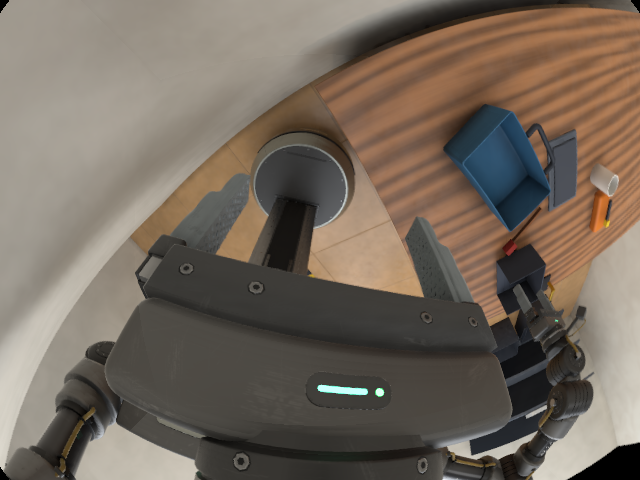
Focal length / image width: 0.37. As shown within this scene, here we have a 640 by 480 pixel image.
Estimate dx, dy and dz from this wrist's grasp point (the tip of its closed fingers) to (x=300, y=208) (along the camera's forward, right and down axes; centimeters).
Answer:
(98.3, -10.3, -13.1)

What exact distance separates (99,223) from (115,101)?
0.35 m

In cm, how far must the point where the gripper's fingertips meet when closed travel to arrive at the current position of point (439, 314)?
10.0

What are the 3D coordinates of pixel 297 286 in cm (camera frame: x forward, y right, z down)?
(6.4, -0.6, 1.3)

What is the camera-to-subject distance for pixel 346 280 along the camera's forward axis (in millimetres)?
1872

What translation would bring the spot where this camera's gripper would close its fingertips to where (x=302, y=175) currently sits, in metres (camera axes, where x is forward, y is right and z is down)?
(0.946, -0.092, -0.286)

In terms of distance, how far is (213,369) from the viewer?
0.129ft

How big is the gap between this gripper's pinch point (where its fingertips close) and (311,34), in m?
0.29

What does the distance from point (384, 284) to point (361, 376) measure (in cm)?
193.6

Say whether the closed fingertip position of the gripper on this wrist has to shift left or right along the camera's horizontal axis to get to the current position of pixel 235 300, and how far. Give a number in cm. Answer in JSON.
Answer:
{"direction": "left", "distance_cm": 3.0}

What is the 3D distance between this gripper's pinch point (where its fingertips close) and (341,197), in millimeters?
1027

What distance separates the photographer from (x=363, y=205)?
4.781ft

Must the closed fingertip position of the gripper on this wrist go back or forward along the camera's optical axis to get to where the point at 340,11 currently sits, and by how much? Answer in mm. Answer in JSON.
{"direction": "forward", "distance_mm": 48}

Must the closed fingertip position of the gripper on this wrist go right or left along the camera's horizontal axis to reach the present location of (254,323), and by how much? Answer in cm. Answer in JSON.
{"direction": "left", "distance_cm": 2.4}

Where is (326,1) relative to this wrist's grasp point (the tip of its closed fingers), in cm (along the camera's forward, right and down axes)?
(0.2, -0.2, -22.1)

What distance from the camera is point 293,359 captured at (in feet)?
0.15

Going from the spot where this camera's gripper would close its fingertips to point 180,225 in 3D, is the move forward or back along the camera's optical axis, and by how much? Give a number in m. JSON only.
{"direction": "back", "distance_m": 0.062}

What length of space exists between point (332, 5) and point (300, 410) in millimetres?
321

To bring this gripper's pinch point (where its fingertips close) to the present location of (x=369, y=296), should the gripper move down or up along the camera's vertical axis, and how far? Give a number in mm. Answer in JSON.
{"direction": "down", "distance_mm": 38}

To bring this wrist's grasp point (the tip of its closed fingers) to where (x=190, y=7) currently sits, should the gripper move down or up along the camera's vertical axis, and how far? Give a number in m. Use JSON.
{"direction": "up", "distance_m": 0.105}
